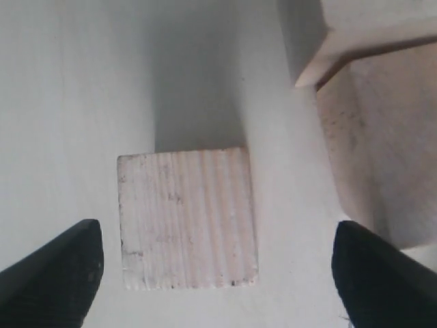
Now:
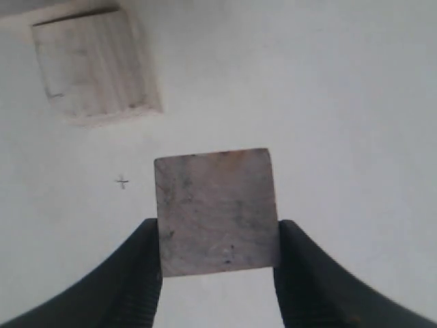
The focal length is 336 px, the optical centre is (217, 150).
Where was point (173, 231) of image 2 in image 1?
moved
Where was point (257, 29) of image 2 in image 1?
out of view
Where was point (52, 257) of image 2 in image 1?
out of view
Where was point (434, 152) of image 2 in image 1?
out of view
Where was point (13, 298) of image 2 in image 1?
out of view
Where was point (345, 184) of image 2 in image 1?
out of view
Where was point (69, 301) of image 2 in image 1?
on the gripper
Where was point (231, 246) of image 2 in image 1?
moved
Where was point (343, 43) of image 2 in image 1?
out of view
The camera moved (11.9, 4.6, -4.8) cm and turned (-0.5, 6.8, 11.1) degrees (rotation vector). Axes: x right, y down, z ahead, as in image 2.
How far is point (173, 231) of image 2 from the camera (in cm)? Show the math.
Match in image 1: it moved, so can't triangulate
Depth ≈ 9.7 cm
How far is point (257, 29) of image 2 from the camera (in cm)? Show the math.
Match in image 1: out of view, so can't triangulate
Depth ≈ 21.9 cm
